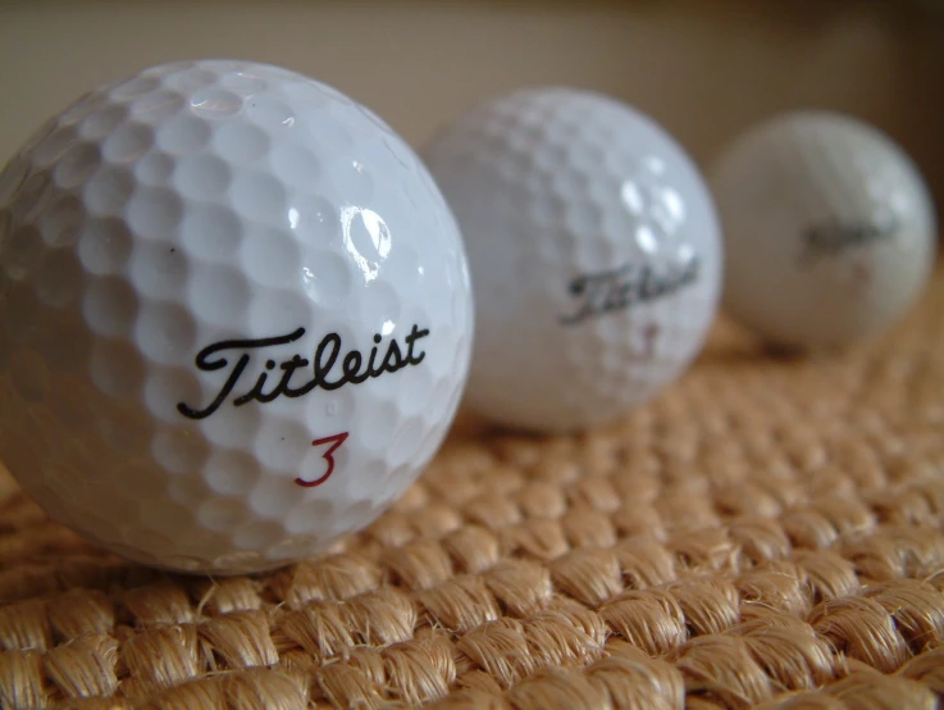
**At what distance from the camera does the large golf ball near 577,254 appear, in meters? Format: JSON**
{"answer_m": 0.148}

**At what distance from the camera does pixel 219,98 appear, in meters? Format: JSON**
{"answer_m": 0.117}

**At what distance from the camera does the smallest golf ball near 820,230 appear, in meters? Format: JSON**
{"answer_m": 0.187}

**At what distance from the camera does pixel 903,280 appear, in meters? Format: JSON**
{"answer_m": 0.194}

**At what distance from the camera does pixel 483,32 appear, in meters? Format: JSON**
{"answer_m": 0.230}

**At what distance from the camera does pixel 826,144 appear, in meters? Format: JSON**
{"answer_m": 0.192}

